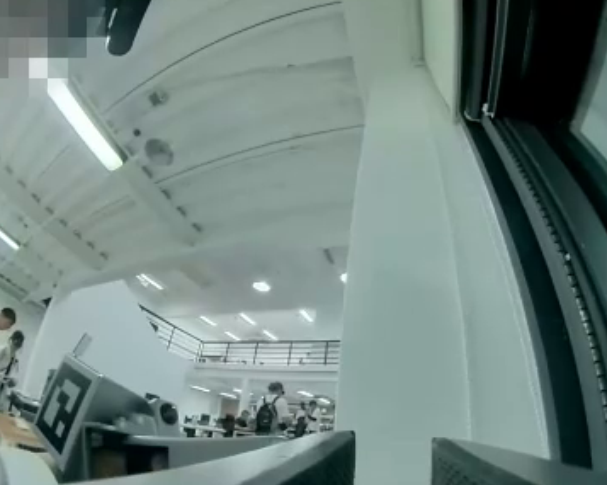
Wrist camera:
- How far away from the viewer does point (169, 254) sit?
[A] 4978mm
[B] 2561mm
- B
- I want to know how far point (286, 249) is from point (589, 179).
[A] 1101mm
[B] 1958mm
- B
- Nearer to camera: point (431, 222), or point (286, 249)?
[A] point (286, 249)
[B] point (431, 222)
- B
